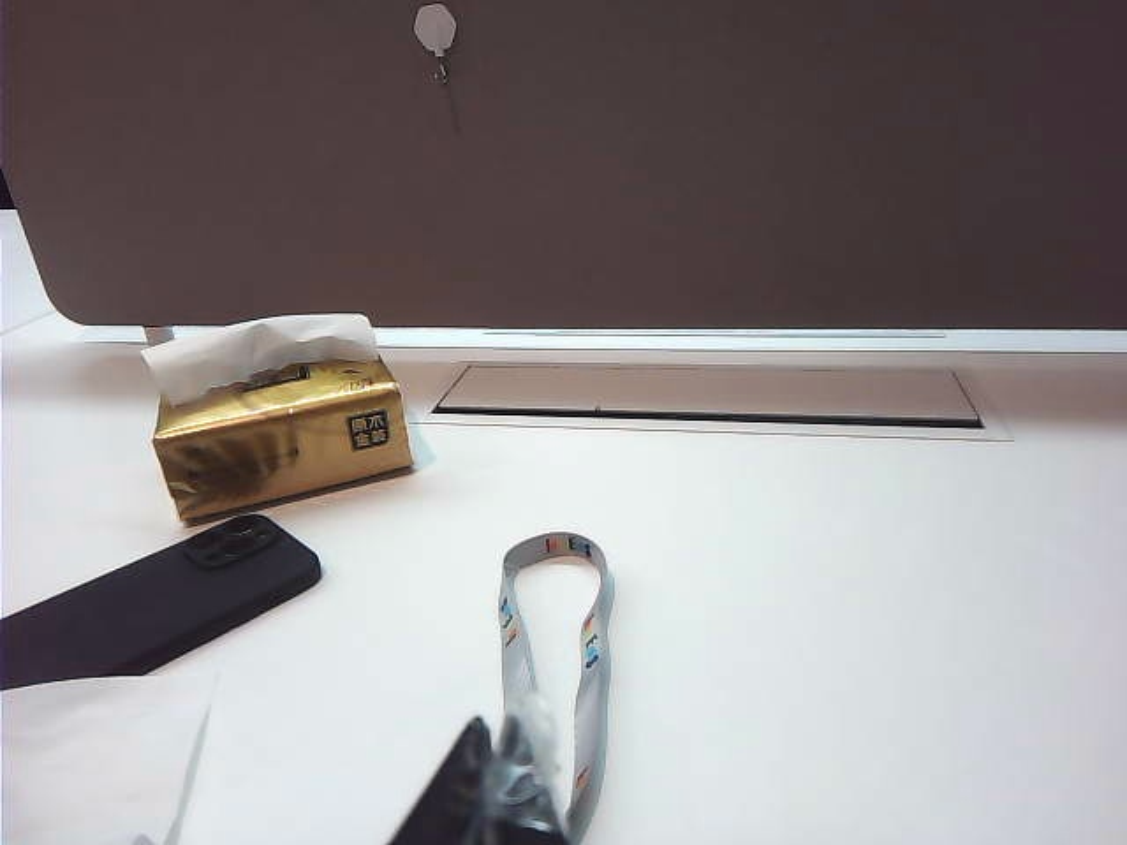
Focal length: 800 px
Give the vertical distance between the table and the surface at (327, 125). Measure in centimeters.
Around 18.9 centimetres
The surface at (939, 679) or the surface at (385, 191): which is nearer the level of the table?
The surface at (939, 679)
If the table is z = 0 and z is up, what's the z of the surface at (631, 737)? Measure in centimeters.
Around 0.0 centimetres
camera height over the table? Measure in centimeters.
Around 24.1 centimetres
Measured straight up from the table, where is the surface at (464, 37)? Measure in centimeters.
Around 24.4 centimetres
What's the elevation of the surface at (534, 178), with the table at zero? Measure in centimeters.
Around 14.5 centimetres
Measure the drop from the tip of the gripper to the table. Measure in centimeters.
Around 16.7 centimetres
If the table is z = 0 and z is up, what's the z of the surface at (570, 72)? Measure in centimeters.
Around 21.7 centimetres
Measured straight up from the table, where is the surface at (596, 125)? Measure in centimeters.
Around 18.1 centimetres
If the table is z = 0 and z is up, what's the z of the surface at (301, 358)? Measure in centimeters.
Around 7.2 centimetres
